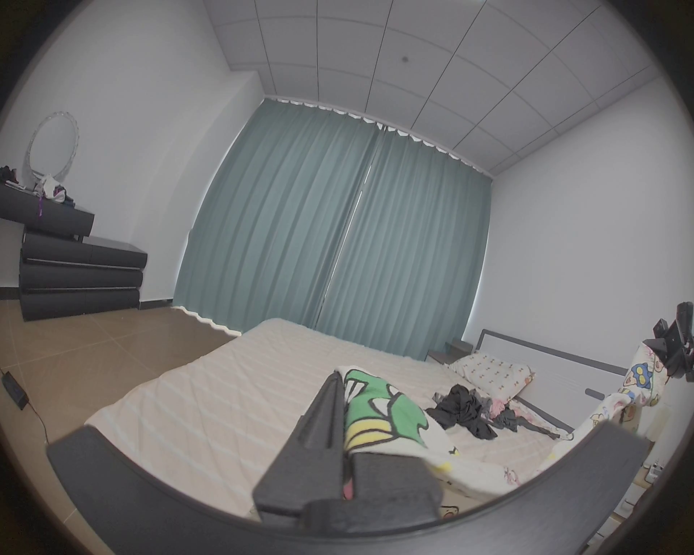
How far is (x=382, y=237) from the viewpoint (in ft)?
6.149

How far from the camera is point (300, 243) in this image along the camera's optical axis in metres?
1.806

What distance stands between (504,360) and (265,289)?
2.316 meters

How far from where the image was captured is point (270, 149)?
180.6 centimetres

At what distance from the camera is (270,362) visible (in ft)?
2.561

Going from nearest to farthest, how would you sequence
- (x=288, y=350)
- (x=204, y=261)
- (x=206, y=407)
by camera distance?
(x=206, y=407)
(x=288, y=350)
(x=204, y=261)

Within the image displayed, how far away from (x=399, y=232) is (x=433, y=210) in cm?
51.5

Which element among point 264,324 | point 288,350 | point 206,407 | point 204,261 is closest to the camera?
point 206,407

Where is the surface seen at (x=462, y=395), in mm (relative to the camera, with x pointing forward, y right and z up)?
(699, 551, -559)

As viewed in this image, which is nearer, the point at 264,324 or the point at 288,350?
the point at 288,350

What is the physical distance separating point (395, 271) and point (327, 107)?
223.7cm

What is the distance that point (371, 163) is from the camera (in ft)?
6.198

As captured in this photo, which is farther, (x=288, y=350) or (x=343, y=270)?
(x=343, y=270)

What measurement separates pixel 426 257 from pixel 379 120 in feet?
5.885

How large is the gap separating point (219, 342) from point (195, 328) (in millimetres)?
340

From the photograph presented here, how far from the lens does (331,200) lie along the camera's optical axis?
184.0cm

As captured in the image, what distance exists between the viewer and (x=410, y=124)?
1.798 metres

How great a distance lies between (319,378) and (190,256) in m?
1.980

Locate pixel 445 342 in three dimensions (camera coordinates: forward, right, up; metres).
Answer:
(1.922, 1.146, -0.755)

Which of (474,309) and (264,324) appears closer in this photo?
(264,324)

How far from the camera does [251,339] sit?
93.7cm

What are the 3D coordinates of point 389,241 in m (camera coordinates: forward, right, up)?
(1.879, 0.448, 0.363)

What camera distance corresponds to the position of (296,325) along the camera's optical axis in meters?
1.506
